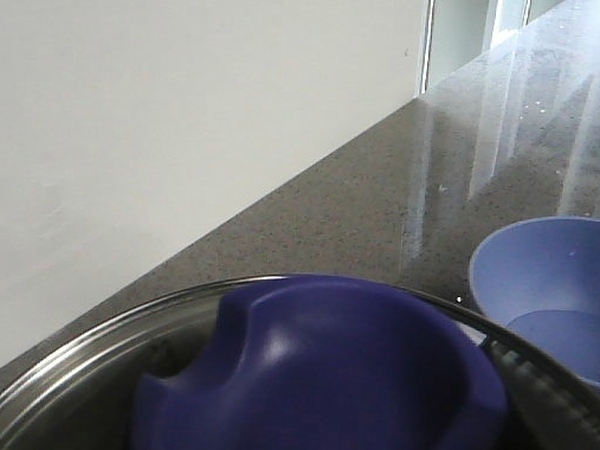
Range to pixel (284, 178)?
roughly 54.5 cm
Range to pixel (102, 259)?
roughly 41.1 cm
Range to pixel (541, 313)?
roughly 38.6 cm
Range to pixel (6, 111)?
roughly 32.1 cm
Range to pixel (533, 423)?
roughly 7.9 cm
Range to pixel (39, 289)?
roughly 38.1 cm
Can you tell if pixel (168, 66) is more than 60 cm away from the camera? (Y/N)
N
